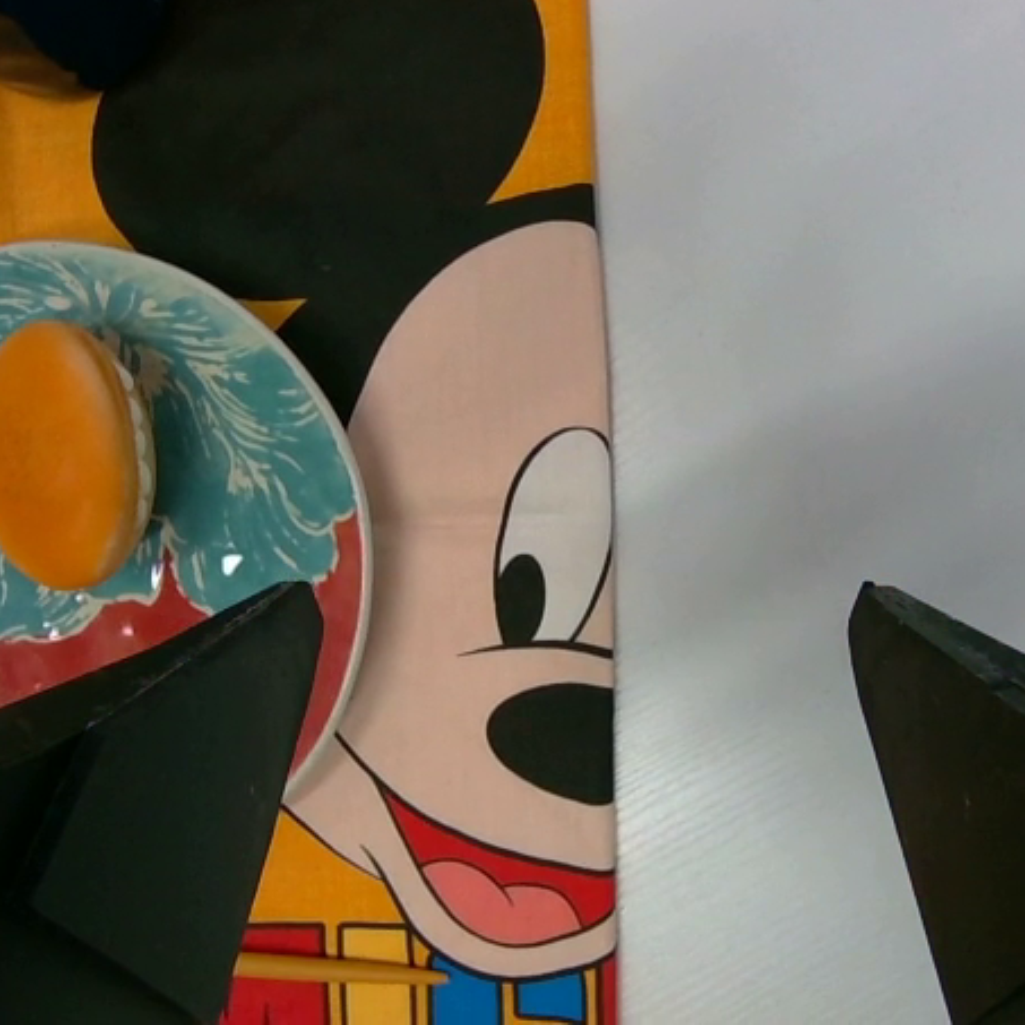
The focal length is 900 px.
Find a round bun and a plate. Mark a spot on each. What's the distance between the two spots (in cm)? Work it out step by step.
Round bun: at (59, 442), depth ≈ 26.4 cm
Plate: at (261, 498), depth ≈ 30.2 cm
Difference across the image ≈ 5.1 cm
Depth difference = 30.2 - 26.4 = 3.8 cm
Straight-line distance = sqrt(difference across the image^2 + depth difference^2) = sqrt(5.1^2 + 3.8^2) = 6.4 cm
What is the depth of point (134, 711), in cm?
9.2
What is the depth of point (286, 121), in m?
0.309
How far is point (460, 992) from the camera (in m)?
0.311
